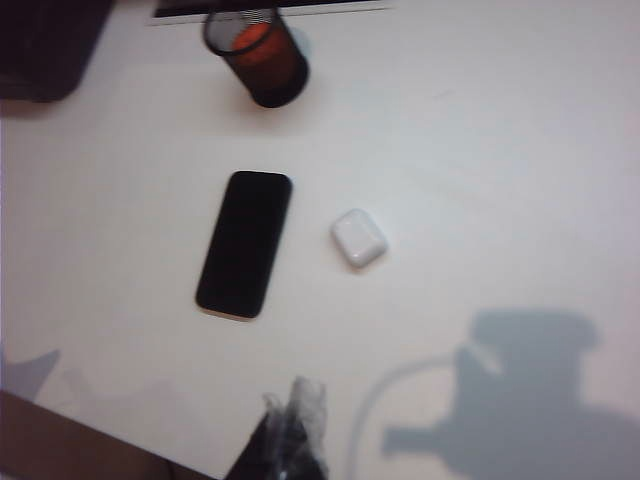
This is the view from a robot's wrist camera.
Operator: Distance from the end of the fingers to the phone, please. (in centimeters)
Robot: Close to 40.2 cm.
